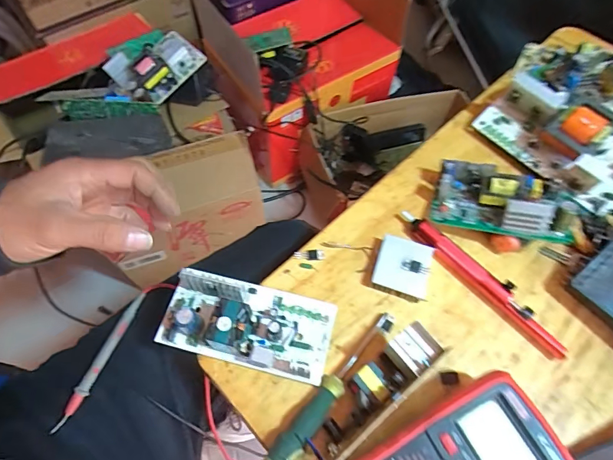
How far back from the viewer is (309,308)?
1.207ft

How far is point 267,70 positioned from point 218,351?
0.693 m

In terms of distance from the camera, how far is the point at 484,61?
3.861 feet

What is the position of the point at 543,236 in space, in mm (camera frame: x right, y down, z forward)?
(217, 6, 368)

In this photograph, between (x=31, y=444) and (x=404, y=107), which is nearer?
(x=31, y=444)

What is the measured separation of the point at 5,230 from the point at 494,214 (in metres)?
0.406

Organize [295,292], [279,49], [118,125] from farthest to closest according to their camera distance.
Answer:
[279,49], [118,125], [295,292]

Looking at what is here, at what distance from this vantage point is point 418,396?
33.9 cm

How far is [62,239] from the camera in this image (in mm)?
274

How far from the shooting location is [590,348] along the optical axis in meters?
0.361

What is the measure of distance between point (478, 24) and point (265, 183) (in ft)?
2.399

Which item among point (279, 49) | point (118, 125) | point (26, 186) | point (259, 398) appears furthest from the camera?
point (279, 49)

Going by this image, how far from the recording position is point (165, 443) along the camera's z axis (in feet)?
1.319

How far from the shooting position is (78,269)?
926 mm

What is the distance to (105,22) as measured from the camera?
2.930ft

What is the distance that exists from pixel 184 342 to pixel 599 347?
0.371 meters

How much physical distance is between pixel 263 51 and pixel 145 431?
0.727m

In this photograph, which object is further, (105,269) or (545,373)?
(105,269)

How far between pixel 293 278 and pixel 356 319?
0.071m

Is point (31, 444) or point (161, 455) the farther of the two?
point (161, 455)

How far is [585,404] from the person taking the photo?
0.339 meters

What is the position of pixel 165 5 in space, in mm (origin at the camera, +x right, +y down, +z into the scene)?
(-338, -540, 967)

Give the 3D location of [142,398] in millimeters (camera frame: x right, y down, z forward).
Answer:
(-164, 169, 402)
